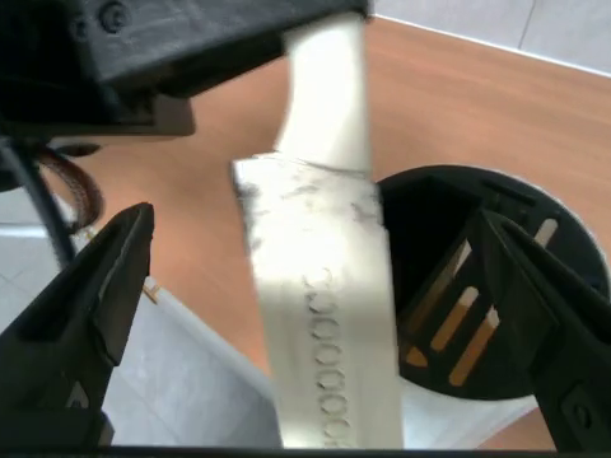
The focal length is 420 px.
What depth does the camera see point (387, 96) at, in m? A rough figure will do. about 0.68 m
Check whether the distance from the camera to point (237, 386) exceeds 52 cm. yes
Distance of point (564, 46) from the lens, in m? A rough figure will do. about 0.60 m
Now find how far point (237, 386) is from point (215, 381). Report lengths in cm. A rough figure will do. about 8 cm
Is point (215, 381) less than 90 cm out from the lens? no
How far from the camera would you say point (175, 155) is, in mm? about 640 mm
